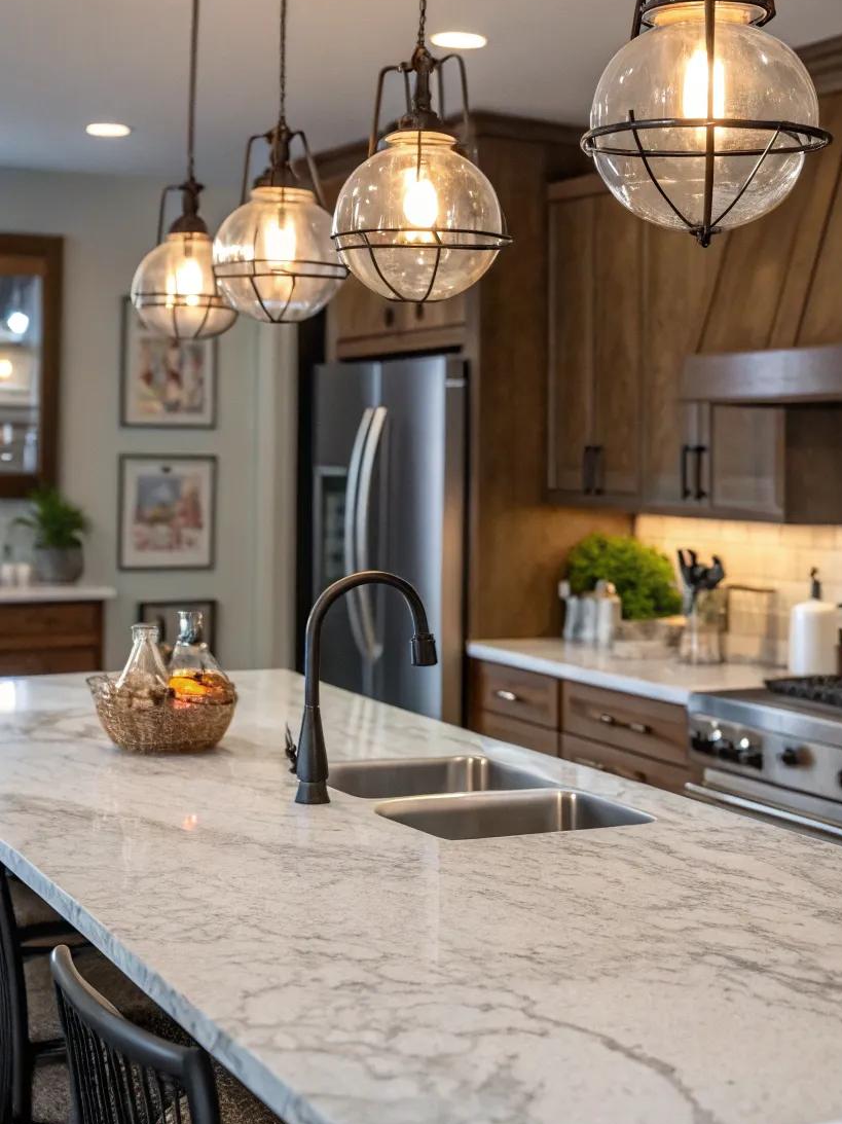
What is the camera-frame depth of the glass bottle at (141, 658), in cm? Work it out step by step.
Edge pixels: (141, 623), (141, 701)
Real size across the line of sight ≈ 14.4 cm
Apparent size = 701 − 623 = 78 px
Focal length ≈ 1680 px
Depth = focal length × real size ÷ apparent size = 1680 × 14.4 ÷ 78 = 310.2 cm
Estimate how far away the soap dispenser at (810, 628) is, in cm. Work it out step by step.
Edge pixels: (815, 568), (813, 676)
Real size across the line of sight ≈ 30.6 cm
Apparent size = √((815 − 813)² + (676 − 568)²) = 108 px
Depth = focal length × real size ÷ apparent size = 1680 × 30.6 ÷ 108 = 476.0 cm
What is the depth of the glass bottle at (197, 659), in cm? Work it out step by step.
Edge pixels: (195, 609), (195, 705)
Real size across the line of sight ≈ 18.3 cm
Apparent size = 705 − 609 = 96 px
Depth = focal length × real size ÷ apparent size = 1680 × 18.3 ÷ 96 = 320.2 cm
